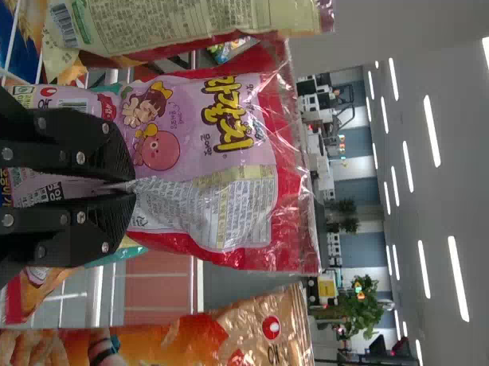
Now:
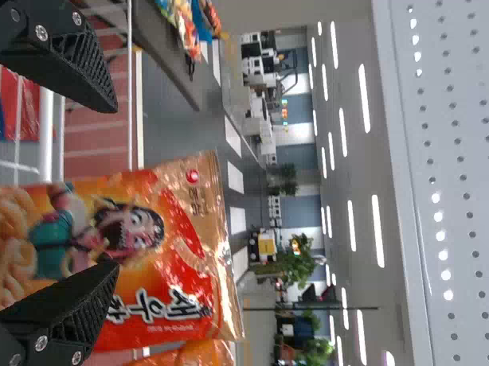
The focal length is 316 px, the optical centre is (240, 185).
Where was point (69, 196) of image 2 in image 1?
[113, 361]
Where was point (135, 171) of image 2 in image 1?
[197, 316]
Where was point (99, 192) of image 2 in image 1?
[151, 355]
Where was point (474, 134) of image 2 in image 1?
out of view
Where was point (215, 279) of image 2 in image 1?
out of view
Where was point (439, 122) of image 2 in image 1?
out of view
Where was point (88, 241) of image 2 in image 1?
out of view
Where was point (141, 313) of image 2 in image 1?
out of view
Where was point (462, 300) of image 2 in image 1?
out of view
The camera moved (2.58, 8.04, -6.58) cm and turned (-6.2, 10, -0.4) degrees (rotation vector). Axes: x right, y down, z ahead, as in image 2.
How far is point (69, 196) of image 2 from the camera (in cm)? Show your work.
Same point in image 1: (113, 361)
Lens distortion: small
Without the rotation = (113, 361) rotated by (6.2, -10, 0.4) degrees = (52, 331)
Disparity in y = 331 - 196 = 135 px
Pixels from centre = 331 - 185 = 146 px
Depth = (focal length · move down - pixels from centre · move ahead) / disparity = (316 · 8.04 - 146 · (-6.58)) / 135 = (2540.64 - (-960.68)) / 135 = 3501.32 / 135 = 25.9 cm
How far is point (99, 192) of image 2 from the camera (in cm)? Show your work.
Same point in image 1: (151, 355)
Lens distortion: small
Without the rotation = (151, 355) rotated by (6.2, -10, 0.4) degrees = (93, 322)
Disparity in y = 322 - 192 = 130 px
Pixels from centre = 322 - 185 = 137 px
Depth = (focal length · move down - pixels from centre · move ahead) / disparity = (316 · 8.04 - 137 · (-6.58)) / 130 = (2540.64 - (-901.46)) / 130 = 3442.1 / 130 = 26.5 cm
